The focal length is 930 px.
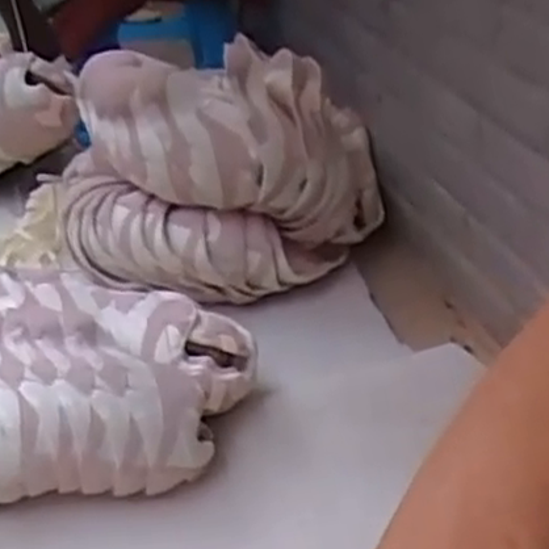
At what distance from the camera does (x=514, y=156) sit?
40.55 inches

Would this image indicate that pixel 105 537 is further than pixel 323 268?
No

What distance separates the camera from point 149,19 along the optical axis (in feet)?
6.849

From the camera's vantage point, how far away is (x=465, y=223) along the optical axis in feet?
4.071

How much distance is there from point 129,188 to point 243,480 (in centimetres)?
49.8

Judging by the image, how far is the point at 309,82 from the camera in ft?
4.164

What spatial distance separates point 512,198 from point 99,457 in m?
0.575

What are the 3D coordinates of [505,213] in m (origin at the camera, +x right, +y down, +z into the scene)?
(0.285, -0.075, 1.161)

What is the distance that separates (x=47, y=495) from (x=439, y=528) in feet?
2.496

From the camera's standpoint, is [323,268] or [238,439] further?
[323,268]

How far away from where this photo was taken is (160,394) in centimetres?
92.1

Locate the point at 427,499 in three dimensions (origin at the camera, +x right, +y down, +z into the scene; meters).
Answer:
(0.041, 0.061, 0.250)

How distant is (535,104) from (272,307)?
1.449ft

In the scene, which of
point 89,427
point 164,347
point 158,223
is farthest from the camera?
point 158,223

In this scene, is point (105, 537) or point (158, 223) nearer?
point (105, 537)

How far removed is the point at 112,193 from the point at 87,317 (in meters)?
0.350

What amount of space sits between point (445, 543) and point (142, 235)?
1038 mm

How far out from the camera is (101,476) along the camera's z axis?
3.013 ft

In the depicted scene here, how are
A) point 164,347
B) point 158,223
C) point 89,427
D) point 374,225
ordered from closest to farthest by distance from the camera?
point 89,427 → point 164,347 → point 158,223 → point 374,225

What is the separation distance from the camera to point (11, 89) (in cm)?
146.3

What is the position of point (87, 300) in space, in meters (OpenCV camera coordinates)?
(-0.218, 0.030, 1.073)

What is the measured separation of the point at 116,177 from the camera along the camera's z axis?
1337mm

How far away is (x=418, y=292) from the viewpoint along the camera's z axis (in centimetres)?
140.9
